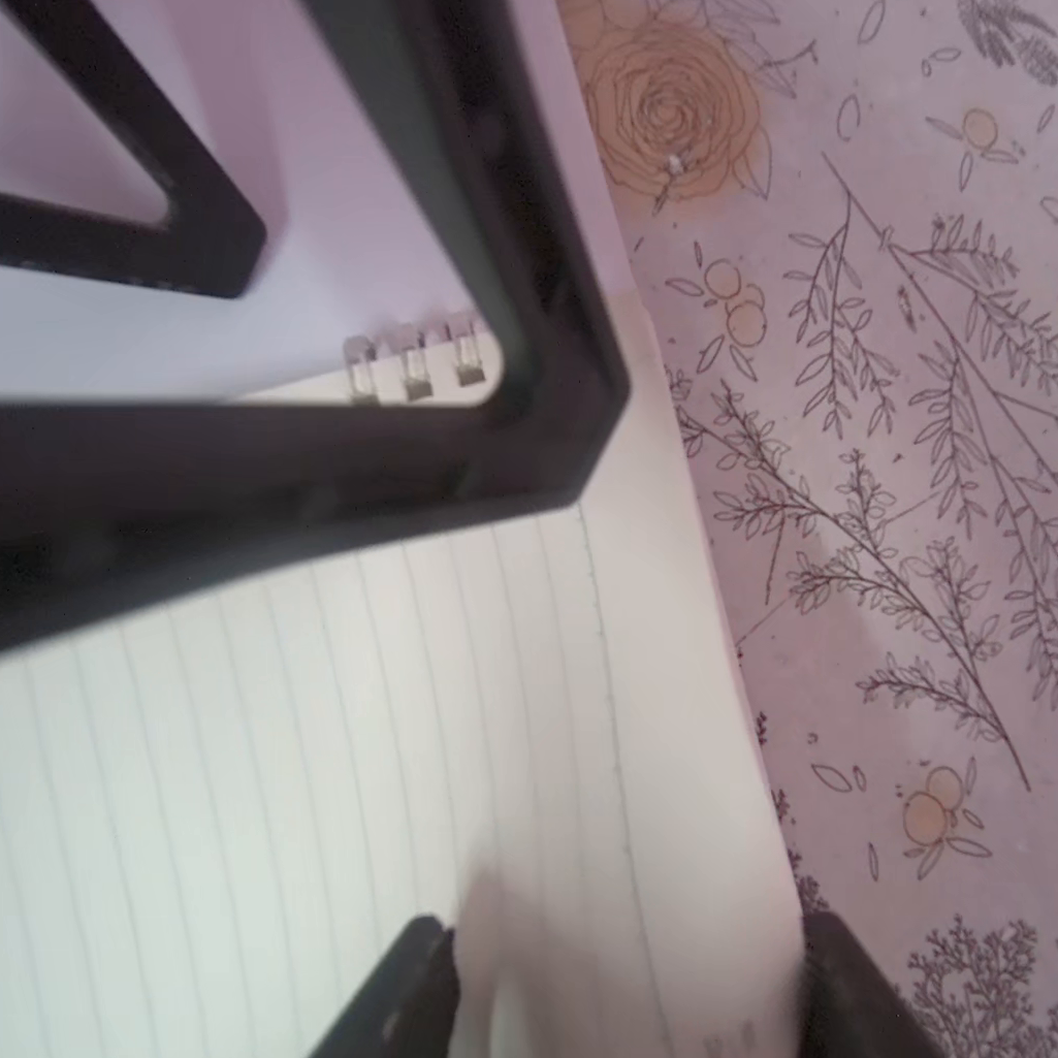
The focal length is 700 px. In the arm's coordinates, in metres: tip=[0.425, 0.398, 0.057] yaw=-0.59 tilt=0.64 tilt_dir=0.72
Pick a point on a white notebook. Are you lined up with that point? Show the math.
White notebook: at (22, 905)
Where the gripper would land if it went straight down: (583, 877)
Gap right in the image ≈ -0.086 m
Gap up in the image ≈ 0.005 m (as if seen from straight overhead; perspective puts the point's pixel below the landing spot)
Image right, in the arm's axes = (cos(yaw), sin(yaw)) = (cos(-0.59), sin(-0.59)) = (0.831, -0.556)
Image up, in the arm's axes = (-sin(yaw), cos(yaw)) = (0.556, 0.831)
Move = gap right · image right + gap up · image up = -0.086 · (0.831, -0.556) + 0.005 · (0.556, 0.831) = (-0.069, 0.052) m
Target = tip + move = (0.425, 0.398) + (-0.069, 0.052) = (0.356, 0.450) m
Distance to move = √((-0.069)² + 0.052²) = 0.086 m
Lined up (within 0.02 m)? 0.086 ≥ 0.02, so no
